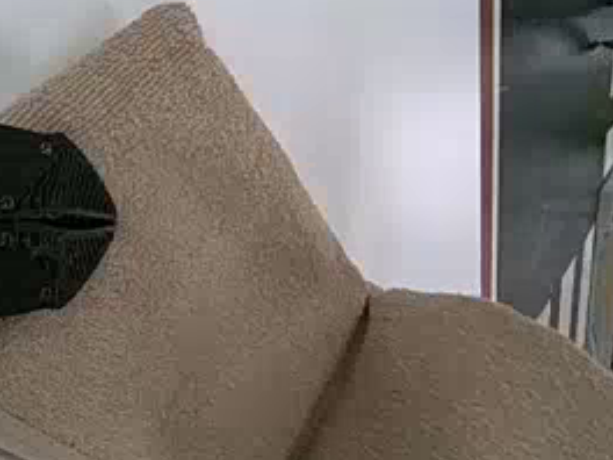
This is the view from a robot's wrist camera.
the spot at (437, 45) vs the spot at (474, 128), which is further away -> The spot at (474, 128).
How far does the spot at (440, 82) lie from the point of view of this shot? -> ~37.8 centimeters.
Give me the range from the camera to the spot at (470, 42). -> ~39.9 centimeters.
